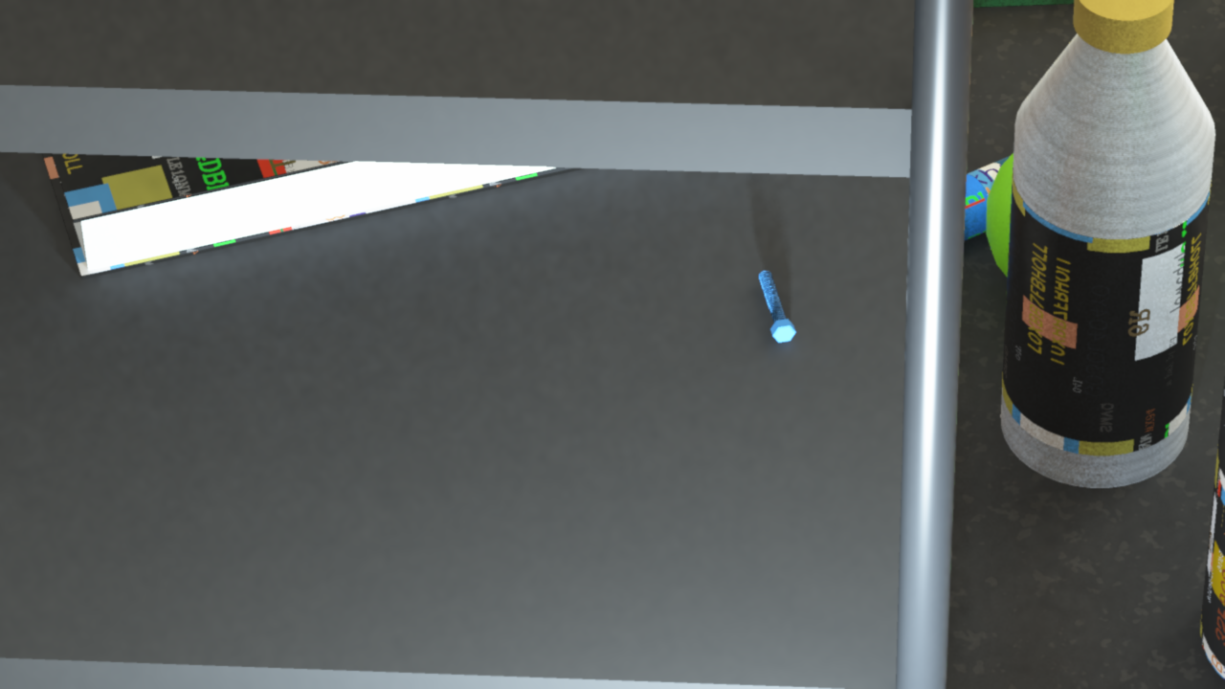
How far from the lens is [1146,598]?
1.38m

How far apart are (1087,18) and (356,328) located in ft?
1.28

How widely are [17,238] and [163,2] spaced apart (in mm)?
203

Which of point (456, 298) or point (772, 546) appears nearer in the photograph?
point (772, 546)

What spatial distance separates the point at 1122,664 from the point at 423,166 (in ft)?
1.40

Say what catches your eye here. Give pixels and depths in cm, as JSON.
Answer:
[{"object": "bolt", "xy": [775, 307], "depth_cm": 98.3}]

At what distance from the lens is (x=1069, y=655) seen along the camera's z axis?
4.460 feet

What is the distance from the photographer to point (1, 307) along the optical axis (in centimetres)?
99.5

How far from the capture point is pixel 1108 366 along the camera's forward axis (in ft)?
4.51

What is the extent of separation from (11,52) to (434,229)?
214 millimetres

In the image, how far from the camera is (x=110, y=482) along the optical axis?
0.95 m

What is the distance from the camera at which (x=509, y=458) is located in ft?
3.13

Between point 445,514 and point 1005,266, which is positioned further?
point 1005,266

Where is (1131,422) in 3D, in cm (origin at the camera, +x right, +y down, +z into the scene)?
(16.8, 2.5, 139.3)

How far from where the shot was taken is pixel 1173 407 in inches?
55.14

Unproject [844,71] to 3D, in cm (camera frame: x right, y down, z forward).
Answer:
(4.3, -5.1, 80.1)

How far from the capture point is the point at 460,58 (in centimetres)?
80.6

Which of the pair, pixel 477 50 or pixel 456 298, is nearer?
pixel 477 50
